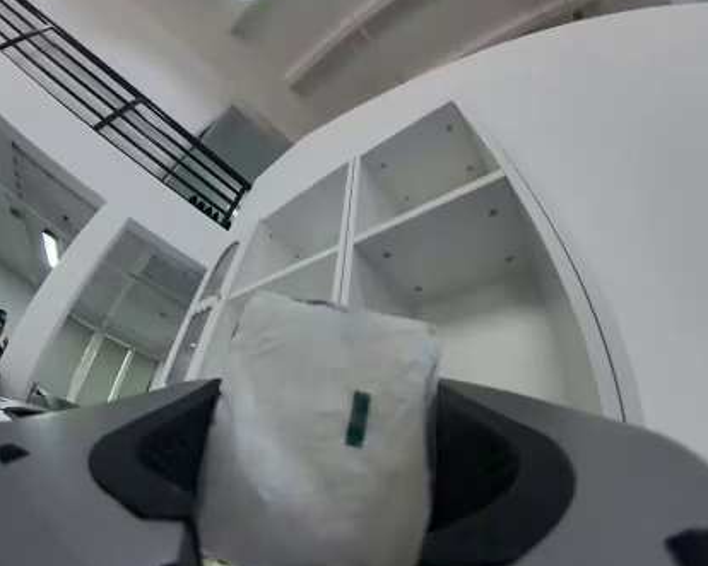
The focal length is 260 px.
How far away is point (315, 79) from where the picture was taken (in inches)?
141.16

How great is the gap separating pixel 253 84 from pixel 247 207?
2662 millimetres

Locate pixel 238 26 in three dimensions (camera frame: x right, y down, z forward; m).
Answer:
(-1.749, -4.142, 2.738)

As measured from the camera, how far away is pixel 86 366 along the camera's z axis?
11.109ft

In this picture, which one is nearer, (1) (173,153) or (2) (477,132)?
(2) (477,132)

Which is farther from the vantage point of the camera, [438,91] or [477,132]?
[438,91]

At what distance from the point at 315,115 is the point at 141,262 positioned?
12.708 ft

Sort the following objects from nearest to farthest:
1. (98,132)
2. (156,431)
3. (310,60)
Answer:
(156,431) → (98,132) → (310,60)

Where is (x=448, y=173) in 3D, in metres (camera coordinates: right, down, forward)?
(0.251, -0.277, 0.624)

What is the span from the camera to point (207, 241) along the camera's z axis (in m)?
1.96

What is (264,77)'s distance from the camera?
3.32 meters

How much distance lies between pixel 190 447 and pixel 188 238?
221.5cm

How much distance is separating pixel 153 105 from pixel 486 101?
9.898 ft

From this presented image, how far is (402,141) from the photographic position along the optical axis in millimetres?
560

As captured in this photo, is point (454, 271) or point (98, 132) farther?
point (98, 132)

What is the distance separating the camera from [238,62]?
291.7 centimetres

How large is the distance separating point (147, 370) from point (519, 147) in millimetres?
7174

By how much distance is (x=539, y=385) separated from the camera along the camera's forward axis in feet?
1.20

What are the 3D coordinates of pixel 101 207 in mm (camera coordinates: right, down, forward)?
(-1787, -503, 1283)

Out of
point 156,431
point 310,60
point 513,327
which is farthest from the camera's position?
point 310,60

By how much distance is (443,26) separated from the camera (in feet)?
9.15

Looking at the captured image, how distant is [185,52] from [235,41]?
1.16 m

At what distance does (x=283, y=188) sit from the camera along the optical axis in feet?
5.50
